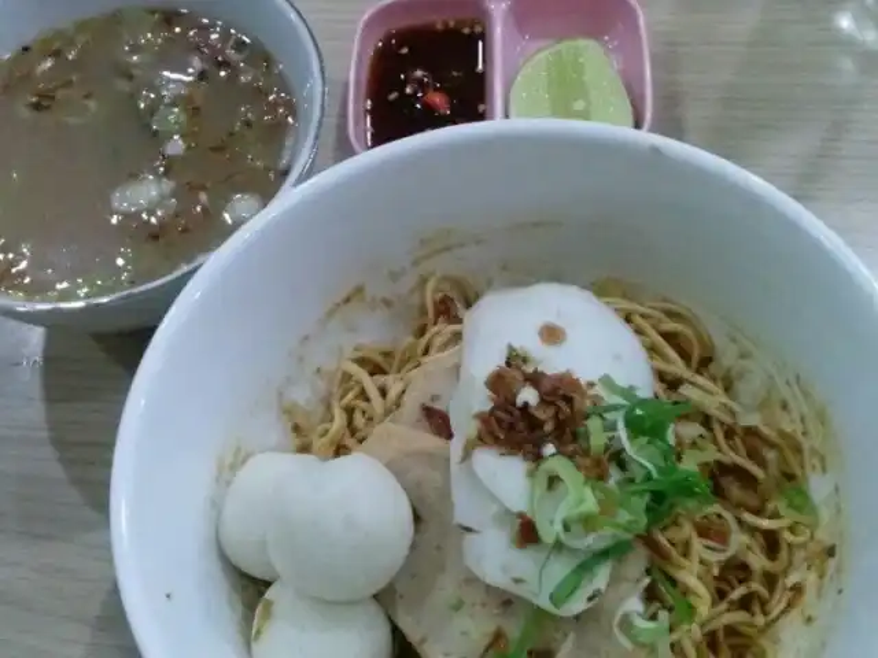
nearer item, the dark sauce at 425,80 vs the chopped scallion at 586,570: chopped scallion
distance from camera to the lime wedge at 571,85 (cm): 48.4
the spot at pixel 372,362 distance to camera (cm): 39.3
more distant: the spot at pixel 768,259 or the spot at pixel 799,174: spot at pixel 799,174
